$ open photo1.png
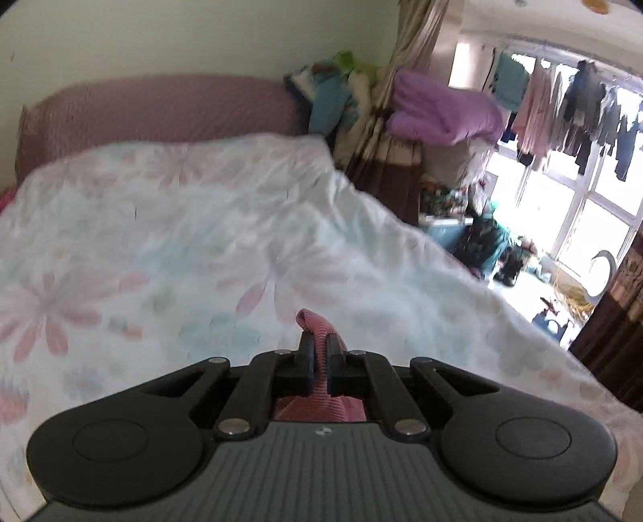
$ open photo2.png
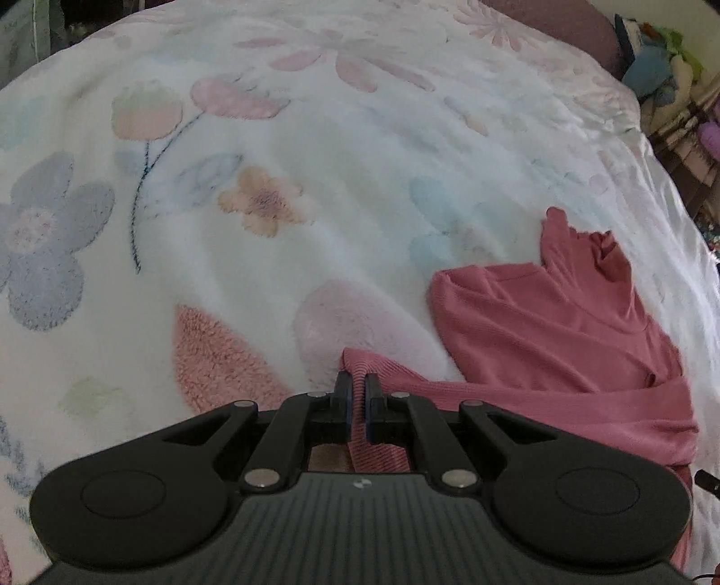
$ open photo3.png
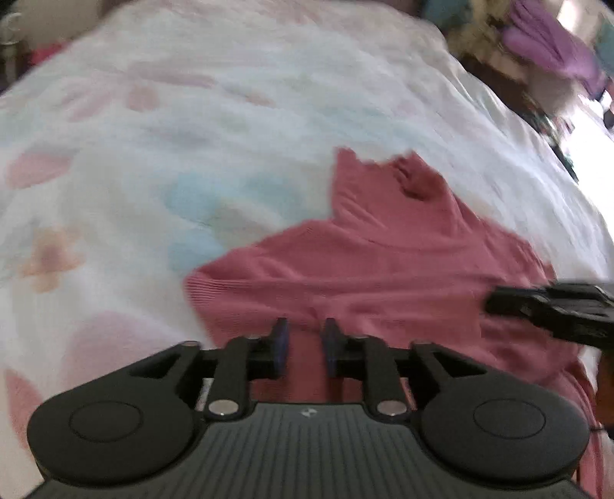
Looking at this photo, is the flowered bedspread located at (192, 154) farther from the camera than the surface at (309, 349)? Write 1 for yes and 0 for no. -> 1
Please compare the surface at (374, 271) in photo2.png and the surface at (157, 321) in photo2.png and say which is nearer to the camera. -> The surface at (157, 321) in photo2.png sits closer.
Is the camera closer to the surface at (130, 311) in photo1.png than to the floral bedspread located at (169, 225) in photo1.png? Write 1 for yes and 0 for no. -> 1
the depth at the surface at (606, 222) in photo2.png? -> About 0.40 m.
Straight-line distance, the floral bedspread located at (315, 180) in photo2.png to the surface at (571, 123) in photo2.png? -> Estimated: 0.74 m.
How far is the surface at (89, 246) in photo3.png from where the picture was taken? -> The depth is 0.18 m.
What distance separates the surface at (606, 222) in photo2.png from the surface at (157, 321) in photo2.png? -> approx 0.56 m
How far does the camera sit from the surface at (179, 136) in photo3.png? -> Looks like 0.29 m.
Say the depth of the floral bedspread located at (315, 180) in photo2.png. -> It's roughly 0.26 m from the lens.
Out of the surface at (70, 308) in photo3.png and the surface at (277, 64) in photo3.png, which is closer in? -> The surface at (70, 308) in photo3.png, by the look of it.
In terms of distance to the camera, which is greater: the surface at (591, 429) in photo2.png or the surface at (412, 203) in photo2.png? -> It would be the surface at (412, 203) in photo2.png.
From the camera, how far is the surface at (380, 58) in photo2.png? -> It's roughly 0.47 m from the lens.
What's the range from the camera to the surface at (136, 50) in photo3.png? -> Roughly 0.53 m.
